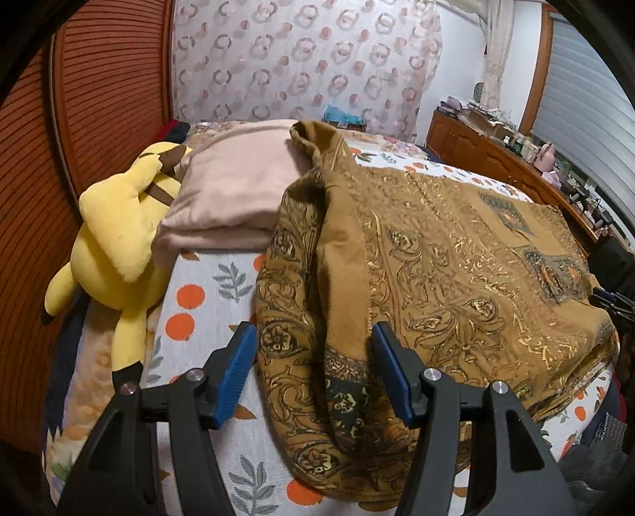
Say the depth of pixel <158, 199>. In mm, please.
375 millimetres.
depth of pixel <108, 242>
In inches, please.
10.0 inches.
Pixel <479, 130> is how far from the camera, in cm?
134.1 centimetres.
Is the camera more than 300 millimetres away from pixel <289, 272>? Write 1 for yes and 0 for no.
0
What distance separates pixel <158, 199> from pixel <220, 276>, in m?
0.333 metres.
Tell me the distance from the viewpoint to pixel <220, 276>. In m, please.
0.164 metres.
